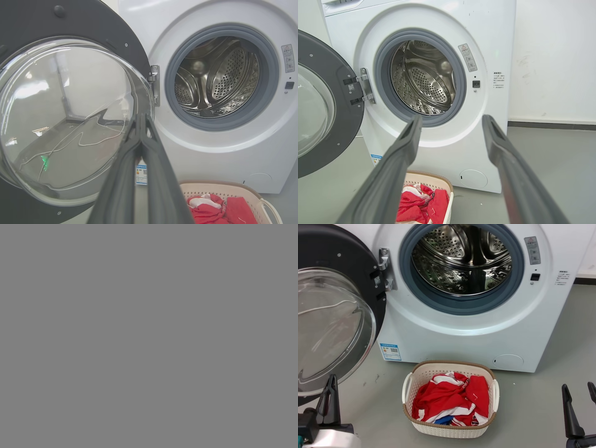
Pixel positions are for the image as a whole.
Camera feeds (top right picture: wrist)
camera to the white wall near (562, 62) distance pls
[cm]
86.3 centimeters

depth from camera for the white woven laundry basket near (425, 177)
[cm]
60.5 centimeters

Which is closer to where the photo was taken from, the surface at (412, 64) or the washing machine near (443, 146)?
the washing machine near (443, 146)

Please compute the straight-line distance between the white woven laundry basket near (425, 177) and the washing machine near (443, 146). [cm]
14.8 centimeters

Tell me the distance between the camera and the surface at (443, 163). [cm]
63.1 centimeters

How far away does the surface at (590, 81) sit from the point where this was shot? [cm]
85.8 centimeters

